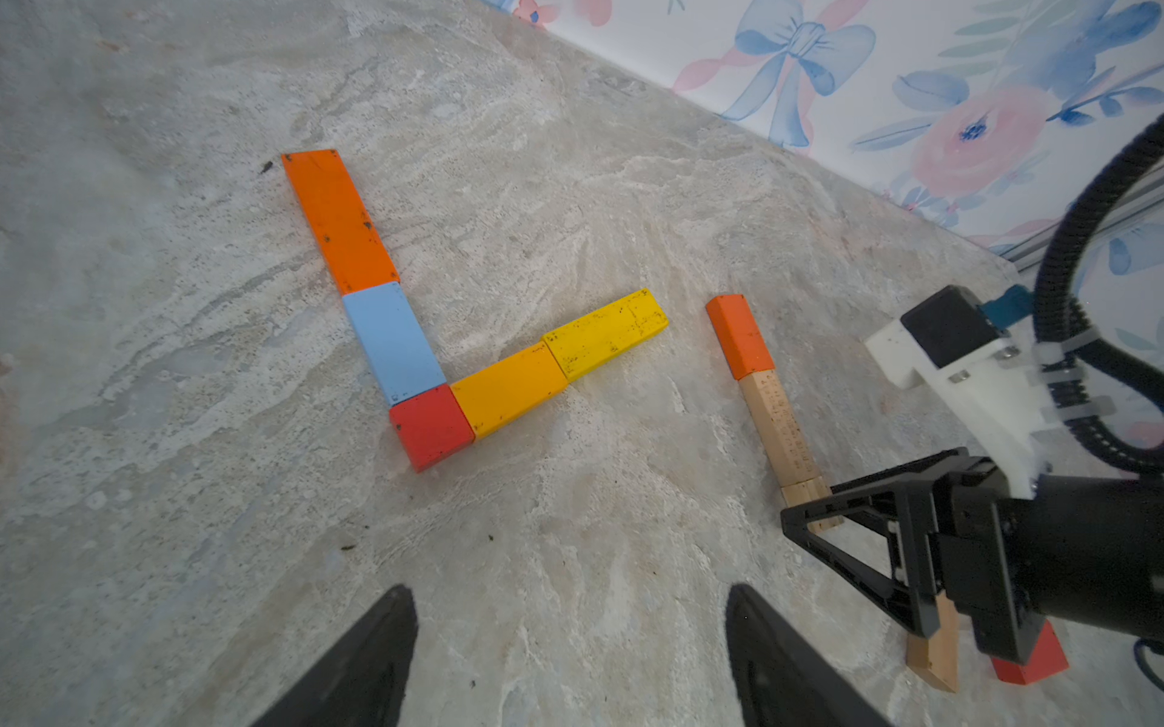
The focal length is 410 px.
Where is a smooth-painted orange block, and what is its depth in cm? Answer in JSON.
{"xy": [357, 258], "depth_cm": 21.4}
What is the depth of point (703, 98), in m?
0.46
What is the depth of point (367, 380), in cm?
20.7
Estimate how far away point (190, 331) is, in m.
0.19
